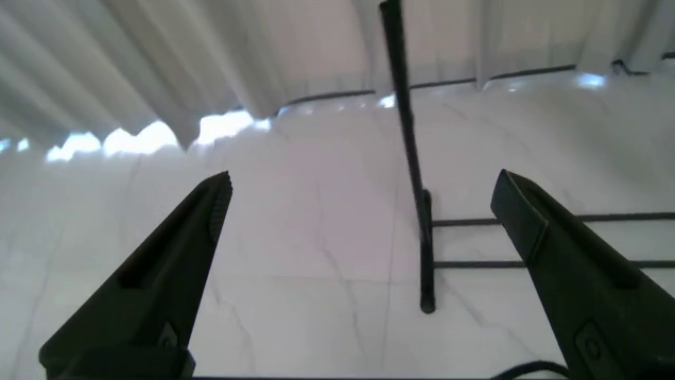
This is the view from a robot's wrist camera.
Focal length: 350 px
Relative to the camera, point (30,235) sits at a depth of 5 feet.
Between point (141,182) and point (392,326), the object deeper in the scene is point (141,182).
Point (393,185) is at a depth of 4 feet.
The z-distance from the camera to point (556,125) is 4 feet.
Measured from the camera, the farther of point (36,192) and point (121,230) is point (36,192).
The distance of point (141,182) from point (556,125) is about 6 feet.
